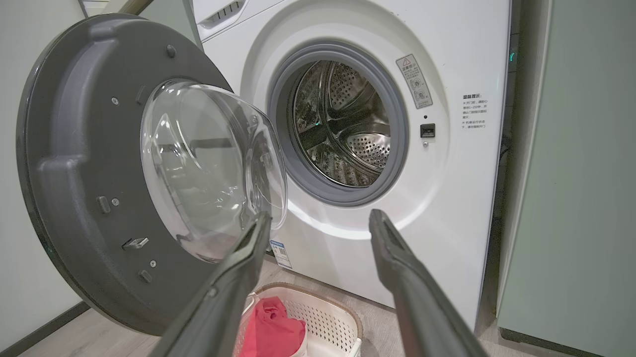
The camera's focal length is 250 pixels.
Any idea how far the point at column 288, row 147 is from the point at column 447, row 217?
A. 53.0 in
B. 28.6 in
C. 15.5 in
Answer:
C
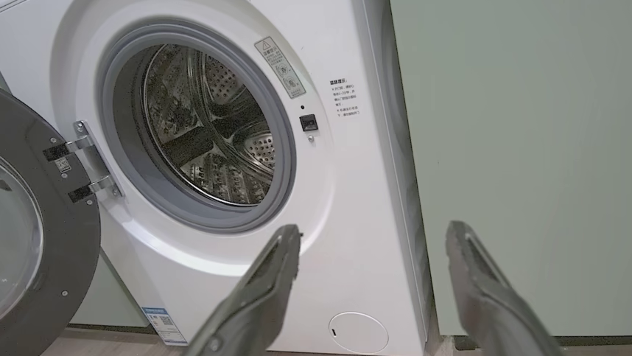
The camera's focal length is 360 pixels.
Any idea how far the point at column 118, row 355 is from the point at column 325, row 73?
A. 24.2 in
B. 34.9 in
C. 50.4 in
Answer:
B
